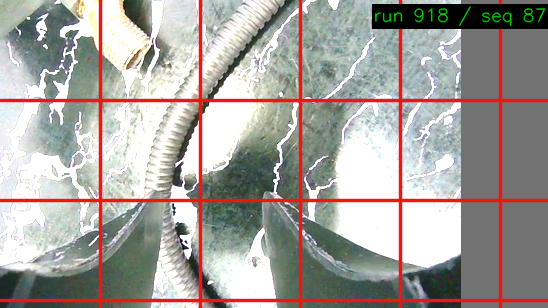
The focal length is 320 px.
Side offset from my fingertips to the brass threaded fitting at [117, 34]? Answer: From here, 1.6 inches to the left.
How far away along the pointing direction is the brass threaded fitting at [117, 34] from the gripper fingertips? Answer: 1.9 inches or so.
